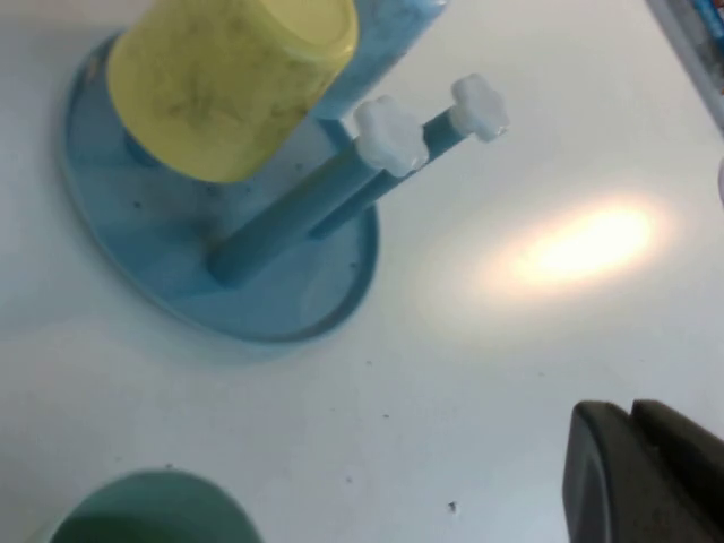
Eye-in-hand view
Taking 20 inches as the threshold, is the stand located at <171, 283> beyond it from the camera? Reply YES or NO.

NO

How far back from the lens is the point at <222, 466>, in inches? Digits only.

12.8

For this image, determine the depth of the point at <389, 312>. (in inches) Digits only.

17.0

